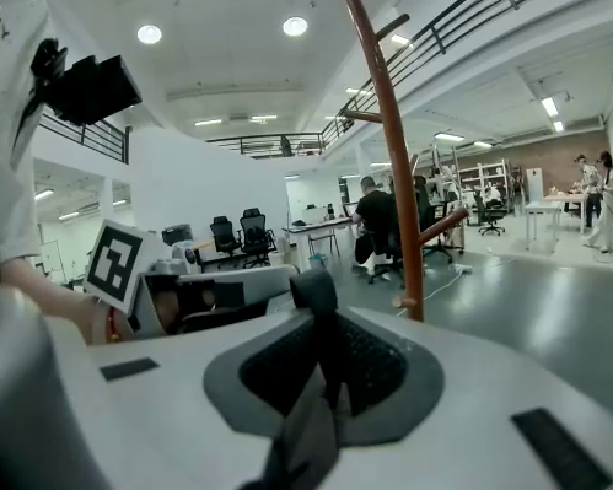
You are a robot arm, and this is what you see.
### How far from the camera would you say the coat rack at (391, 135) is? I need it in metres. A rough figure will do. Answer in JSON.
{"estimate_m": 0.25}

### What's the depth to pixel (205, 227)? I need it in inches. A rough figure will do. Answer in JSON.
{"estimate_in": 164}

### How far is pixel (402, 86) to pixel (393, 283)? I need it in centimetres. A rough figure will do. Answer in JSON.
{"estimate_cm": 332}

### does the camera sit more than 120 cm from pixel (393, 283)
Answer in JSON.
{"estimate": true}

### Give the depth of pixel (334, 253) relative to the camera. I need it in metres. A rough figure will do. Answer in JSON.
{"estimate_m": 3.68}

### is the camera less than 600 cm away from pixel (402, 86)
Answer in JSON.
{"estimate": true}

